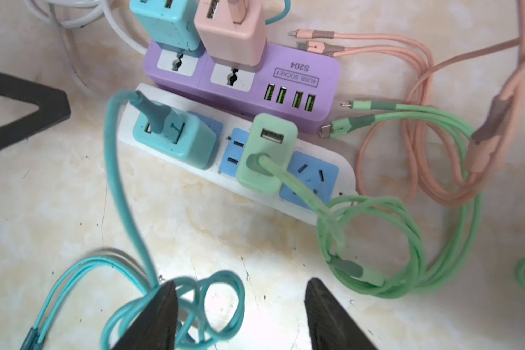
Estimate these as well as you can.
**Question:** Turn this photo upside down. Is the gripper then to the right or left of the white plastic power strip?
A. left
B. right
**Answer:** B

**Question:** To put the white plastic power strip at the image centre by turning the camera, should the camera turn right or left?
A. right
B. left
**Answer:** A

